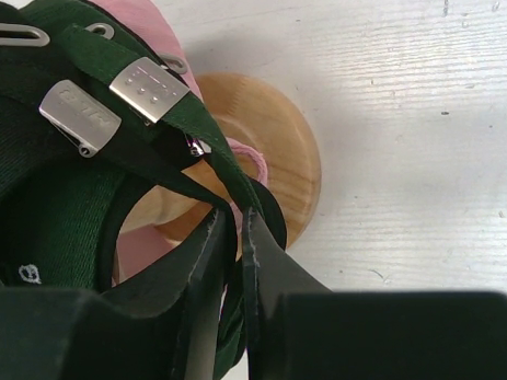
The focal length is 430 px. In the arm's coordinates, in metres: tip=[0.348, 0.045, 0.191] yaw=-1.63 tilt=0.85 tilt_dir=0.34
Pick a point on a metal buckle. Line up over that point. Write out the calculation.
Metal buckle: at (84, 121)
Going straight down, the gripper lands at: (342, 167)
Gap right in the picture ≈ -0.030 m
Gap up in the picture ≈ 0.033 m
Picture right, in the arm's axes = (cos(yaw), sin(yaw)) = (cos(-1.63), sin(-1.63)) = (-0.059, -0.998)
Picture up, in the arm's axes = (-sin(yaw), cos(yaw)) = (0.998, -0.059)
Move = gap right × picture right + gap up × picture up = -0.030 × (-0.059, -0.998) + 0.033 × (0.998, -0.059) = (0.035, 0.028) m
Goal = tip + move = (0.348, 0.045) + (0.035, 0.028) = (0.383, 0.073) m
Length of the move = √(0.035² + 0.028²) = 0.045 m
Lined up before the move (within 0.02 m)? 0.045 ≥ 0.02, so no
